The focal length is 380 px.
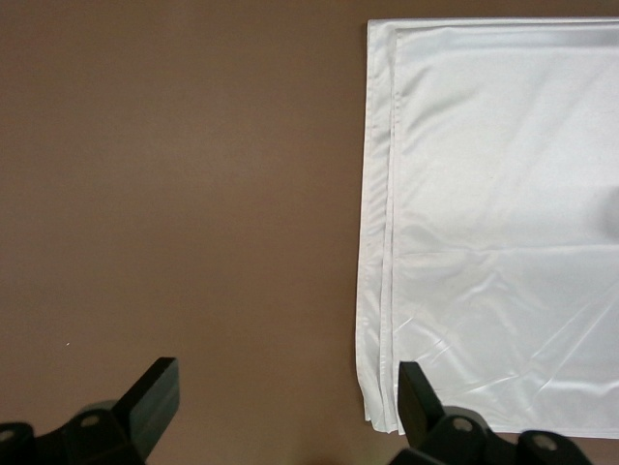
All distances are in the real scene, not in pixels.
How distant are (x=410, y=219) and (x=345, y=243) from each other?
0.375ft

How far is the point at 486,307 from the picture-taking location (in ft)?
2.101

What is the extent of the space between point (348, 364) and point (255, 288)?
0.698 feet

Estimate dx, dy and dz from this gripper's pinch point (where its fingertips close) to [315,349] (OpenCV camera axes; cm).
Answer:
(1.6, 13.6, 49.6)

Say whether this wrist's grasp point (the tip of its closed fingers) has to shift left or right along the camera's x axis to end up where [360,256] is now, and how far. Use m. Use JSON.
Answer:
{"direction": "right", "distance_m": 0.090}

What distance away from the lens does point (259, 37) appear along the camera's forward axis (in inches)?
23.13

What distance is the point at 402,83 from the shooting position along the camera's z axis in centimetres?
59.1

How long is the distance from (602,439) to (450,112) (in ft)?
2.107

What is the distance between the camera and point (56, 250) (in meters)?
0.645

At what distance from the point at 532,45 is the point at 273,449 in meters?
0.813

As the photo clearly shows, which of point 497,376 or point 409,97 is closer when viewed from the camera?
point 409,97

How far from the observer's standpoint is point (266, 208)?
626mm

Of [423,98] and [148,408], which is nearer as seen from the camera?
[148,408]

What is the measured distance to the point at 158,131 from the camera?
612 mm

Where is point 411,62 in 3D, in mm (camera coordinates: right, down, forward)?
(156, -273, 586)

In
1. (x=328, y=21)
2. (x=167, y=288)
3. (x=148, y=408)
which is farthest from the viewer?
(x=167, y=288)

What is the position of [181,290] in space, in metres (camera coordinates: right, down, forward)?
(-0.228, 0.093, 0.650)

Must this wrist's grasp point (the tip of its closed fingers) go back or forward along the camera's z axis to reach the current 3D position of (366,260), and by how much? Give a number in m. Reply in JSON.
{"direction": "forward", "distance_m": 0.468}

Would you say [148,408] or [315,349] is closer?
[148,408]

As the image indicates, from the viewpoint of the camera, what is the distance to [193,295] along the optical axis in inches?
25.63

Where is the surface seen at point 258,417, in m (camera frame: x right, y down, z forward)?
(-0.098, 0.329, 0.682)

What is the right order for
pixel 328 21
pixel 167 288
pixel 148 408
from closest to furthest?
pixel 148 408
pixel 328 21
pixel 167 288

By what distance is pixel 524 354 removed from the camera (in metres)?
0.650

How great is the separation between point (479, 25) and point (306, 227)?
1.359 feet

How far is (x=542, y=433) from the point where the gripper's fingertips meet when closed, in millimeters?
97

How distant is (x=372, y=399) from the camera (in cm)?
66.3

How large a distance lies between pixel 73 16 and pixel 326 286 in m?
0.593
